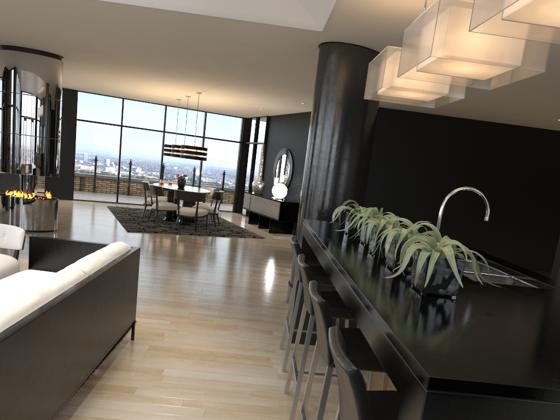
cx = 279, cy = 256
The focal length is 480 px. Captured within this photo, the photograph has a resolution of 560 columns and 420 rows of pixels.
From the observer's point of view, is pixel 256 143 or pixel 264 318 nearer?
pixel 264 318

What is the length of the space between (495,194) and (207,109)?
748cm

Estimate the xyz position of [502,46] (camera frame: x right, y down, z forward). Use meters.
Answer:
(1.01, -0.95, 2.19)

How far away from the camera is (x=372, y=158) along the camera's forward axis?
345 inches

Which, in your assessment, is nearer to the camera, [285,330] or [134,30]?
[285,330]

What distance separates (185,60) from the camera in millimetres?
6605

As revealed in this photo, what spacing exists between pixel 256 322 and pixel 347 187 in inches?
67.4

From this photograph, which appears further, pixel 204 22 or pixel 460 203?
pixel 460 203

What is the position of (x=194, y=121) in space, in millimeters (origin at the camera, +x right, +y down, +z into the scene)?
(-2350, -3719, 13340)

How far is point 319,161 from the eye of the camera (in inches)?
195

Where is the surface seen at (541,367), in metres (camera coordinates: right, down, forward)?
(0.64, 0.27, 1.18)

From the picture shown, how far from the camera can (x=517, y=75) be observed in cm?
246

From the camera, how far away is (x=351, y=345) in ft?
7.07

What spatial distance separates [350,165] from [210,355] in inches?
98.4

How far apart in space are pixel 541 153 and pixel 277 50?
5992 mm

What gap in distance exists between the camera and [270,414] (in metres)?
2.93

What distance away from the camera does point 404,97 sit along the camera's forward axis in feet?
11.4

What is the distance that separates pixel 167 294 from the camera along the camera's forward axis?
515 cm

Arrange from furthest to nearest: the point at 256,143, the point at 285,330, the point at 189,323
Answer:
the point at 256,143
the point at 189,323
the point at 285,330

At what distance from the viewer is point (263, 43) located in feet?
16.9

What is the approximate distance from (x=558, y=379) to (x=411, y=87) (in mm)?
2401

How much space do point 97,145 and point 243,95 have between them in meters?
5.16

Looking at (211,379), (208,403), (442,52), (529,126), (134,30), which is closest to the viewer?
(442,52)
